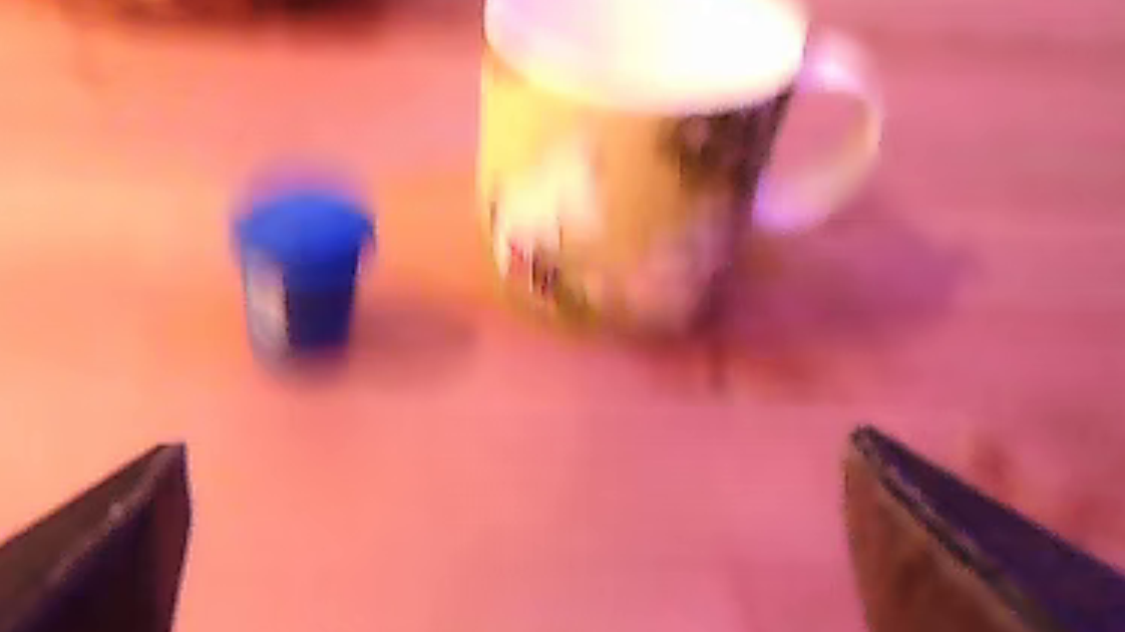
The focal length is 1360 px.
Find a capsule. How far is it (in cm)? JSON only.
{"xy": [302, 269], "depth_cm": 31.4}
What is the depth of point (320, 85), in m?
0.46
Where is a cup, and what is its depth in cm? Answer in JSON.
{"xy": [639, 130], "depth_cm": 31.9}
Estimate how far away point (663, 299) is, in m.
0.35
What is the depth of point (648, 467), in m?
0.32
